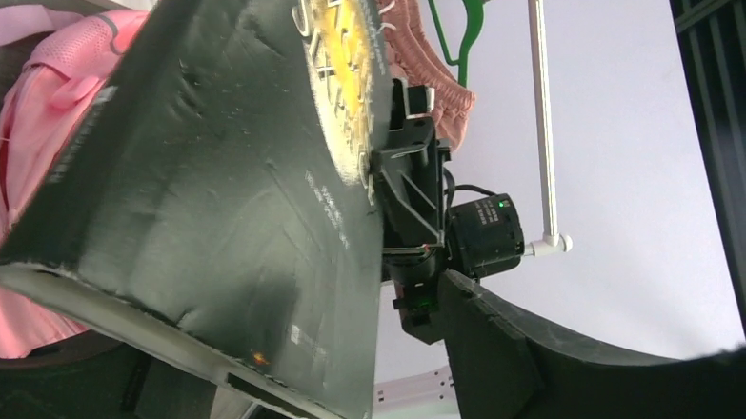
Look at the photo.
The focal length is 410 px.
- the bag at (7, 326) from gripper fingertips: 246 millimeters
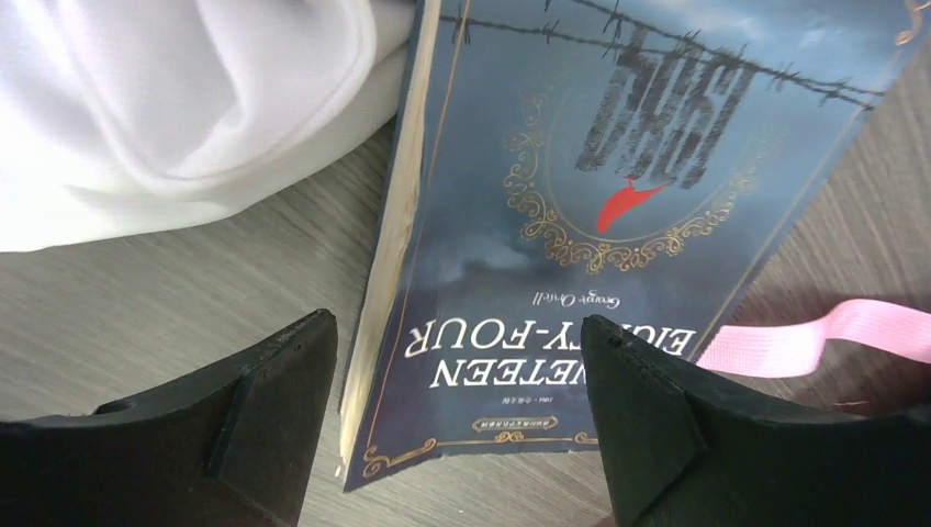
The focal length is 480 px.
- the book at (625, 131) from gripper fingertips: 75 millimeters
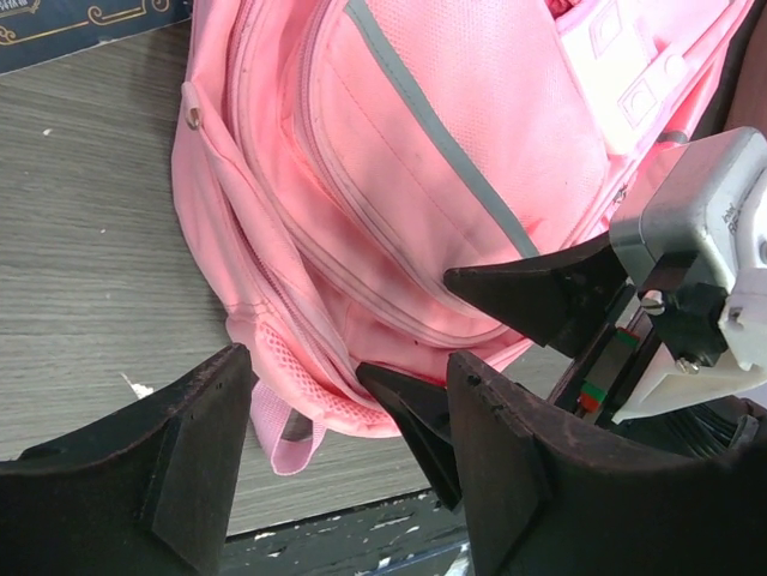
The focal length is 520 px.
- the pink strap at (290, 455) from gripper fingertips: 180 millimeters
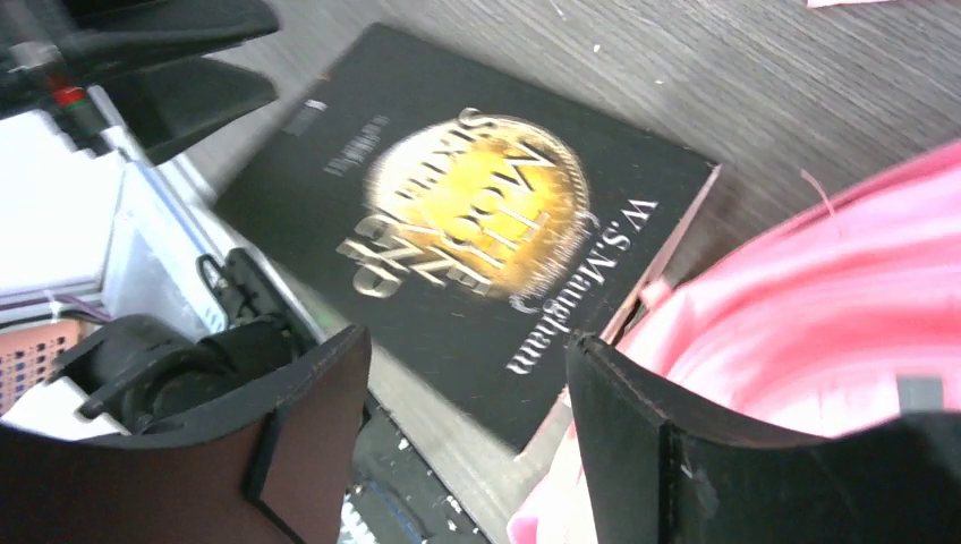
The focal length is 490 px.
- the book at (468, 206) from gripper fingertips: 106 millimeters
